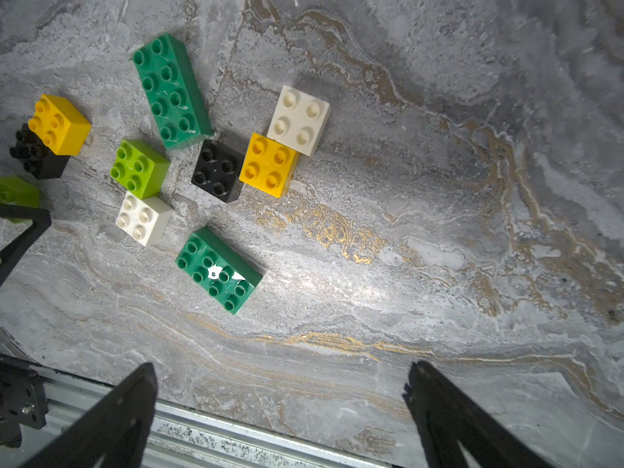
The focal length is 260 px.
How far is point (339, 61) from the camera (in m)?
0.172
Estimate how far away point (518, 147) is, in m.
0.158
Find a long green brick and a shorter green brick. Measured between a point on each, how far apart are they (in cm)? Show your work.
Long green brick: at (162, 61), depth ≈ 17.9 cm
Shorter green brick: at (206, 259), depth ≈ 20.4 cm
Difference in the image plane ≈ 13.1 cm
Depth difference = 20.4 − 17.9 = 2.5 cm
Straight-line distance = √(difference in the image plane² + depth difference²) = √(13.1² + 2.5²) = 13.3 cm
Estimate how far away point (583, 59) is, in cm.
14.3
